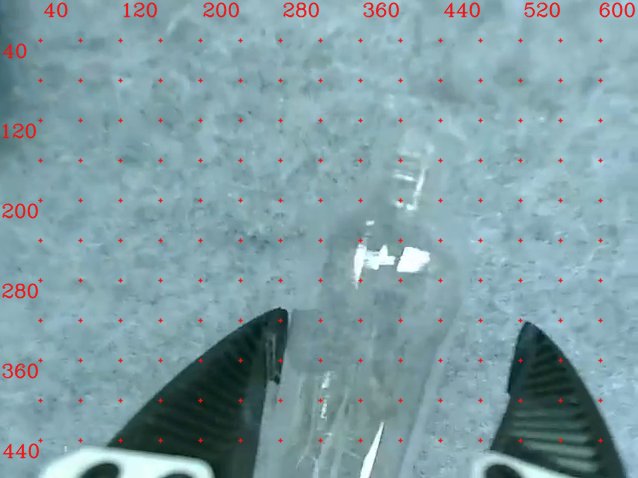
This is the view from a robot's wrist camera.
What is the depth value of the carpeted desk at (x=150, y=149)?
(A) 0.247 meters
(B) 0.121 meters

B

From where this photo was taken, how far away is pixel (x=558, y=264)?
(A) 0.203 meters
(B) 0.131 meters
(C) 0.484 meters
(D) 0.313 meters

B

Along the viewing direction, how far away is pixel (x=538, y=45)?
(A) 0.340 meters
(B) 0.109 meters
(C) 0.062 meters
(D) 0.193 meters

B

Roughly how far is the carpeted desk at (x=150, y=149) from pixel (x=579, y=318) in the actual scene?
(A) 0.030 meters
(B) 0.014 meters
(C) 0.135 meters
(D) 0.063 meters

C

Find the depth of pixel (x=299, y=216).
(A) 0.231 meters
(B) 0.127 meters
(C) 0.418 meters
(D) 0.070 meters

B

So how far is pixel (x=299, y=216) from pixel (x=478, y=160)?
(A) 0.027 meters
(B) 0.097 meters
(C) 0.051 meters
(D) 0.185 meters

C

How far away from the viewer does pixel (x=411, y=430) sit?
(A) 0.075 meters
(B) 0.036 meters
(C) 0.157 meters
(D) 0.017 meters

C

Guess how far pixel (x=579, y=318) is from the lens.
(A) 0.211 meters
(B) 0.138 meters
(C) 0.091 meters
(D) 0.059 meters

B

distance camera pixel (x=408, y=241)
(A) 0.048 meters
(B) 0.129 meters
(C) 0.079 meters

B

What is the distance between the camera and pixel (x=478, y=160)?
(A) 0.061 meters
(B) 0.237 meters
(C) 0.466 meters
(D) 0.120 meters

D

